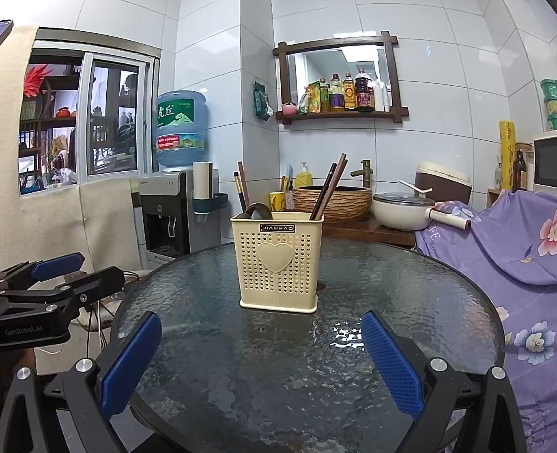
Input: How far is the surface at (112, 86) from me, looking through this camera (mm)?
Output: Approx. 966 millimeters.
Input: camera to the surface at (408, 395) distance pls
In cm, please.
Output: Approx. 6.3 centimeters.
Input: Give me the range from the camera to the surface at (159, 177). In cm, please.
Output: Approx. 106.2 centimeters.
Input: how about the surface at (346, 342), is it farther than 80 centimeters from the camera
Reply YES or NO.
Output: NO.
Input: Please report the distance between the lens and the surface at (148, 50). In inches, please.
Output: Approx. 41.3 inches.
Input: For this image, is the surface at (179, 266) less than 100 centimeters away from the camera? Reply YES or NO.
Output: YES.
